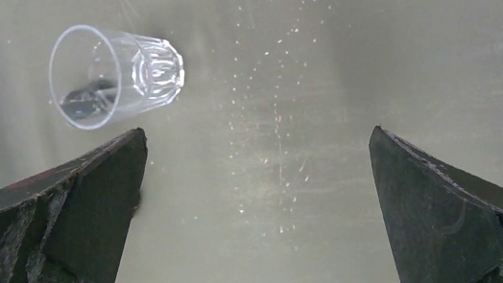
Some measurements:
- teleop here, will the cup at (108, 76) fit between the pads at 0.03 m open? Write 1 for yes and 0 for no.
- 0
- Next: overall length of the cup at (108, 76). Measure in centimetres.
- About 11.4 cm.
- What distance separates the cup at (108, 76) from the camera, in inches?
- About 14.1 in.
